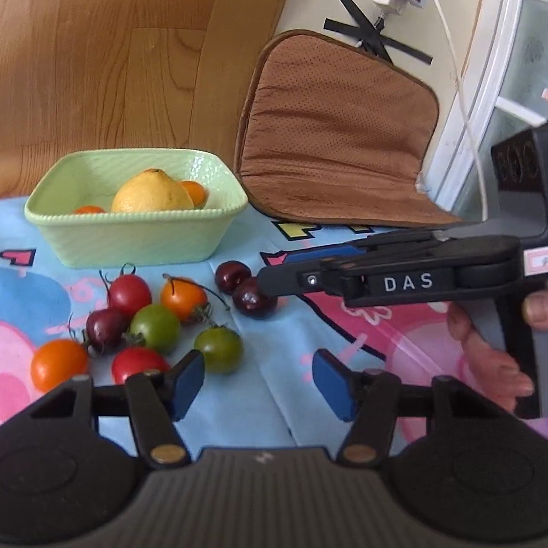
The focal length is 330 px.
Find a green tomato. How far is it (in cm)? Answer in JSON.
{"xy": [219, 350], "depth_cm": 16.5}
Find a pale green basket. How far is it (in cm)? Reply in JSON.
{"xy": [134, 239], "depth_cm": 21.3}
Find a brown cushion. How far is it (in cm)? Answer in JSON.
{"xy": [339, 148], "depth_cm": 46.8}
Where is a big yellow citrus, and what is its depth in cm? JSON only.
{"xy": [152, 196], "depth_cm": 21.8}
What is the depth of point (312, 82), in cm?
38.1
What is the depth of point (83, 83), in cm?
28.7
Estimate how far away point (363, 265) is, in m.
0.138
